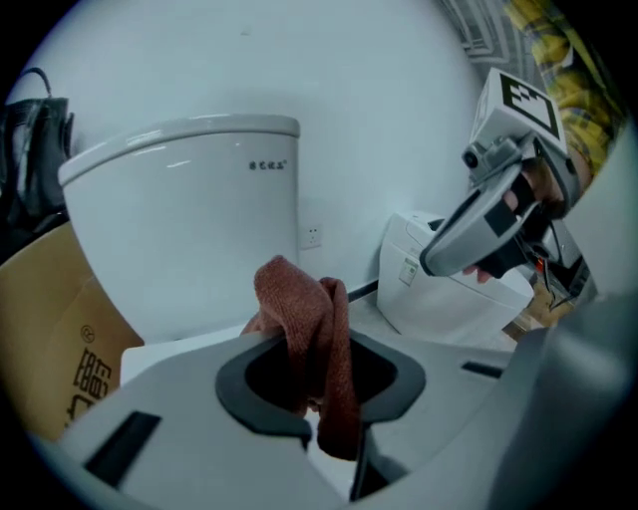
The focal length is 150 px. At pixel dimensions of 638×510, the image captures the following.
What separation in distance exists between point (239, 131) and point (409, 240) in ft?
1.957

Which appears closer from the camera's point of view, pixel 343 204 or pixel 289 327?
pixel 289 327

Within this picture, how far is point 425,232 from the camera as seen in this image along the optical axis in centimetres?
46.1

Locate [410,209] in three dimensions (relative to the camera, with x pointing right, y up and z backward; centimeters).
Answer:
(50.7, 24.2, -74.4)

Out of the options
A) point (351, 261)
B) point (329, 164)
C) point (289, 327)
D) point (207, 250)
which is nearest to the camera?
point (289, 327)

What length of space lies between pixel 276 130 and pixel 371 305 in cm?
87.3

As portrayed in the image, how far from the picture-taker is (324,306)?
89 millimetres

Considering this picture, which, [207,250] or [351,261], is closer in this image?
[207,250]

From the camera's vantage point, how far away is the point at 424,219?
530 mm

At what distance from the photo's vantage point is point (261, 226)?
0.646ft

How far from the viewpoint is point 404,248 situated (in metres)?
0.551

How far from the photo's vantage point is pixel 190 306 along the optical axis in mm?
186

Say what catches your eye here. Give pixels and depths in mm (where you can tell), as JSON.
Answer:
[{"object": "cardboard box", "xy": [60, 340]}, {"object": "reddish-brown cloth", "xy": [310, 340], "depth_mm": 75}]

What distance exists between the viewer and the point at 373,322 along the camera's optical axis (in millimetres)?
721

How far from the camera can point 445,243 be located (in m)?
0.091

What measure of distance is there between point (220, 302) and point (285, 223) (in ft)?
0.537

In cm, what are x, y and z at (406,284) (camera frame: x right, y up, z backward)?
(35.7, -12.8, -55.8)

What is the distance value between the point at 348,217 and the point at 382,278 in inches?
14.04
